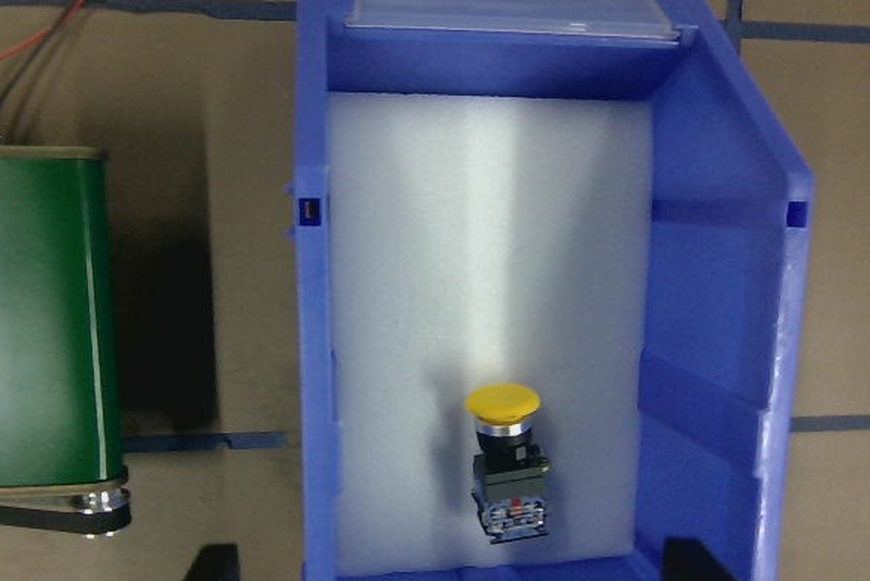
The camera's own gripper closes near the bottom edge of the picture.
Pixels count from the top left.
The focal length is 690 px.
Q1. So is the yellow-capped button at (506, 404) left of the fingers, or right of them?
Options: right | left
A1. right

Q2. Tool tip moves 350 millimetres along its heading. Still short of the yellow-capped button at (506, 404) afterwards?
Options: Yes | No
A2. No

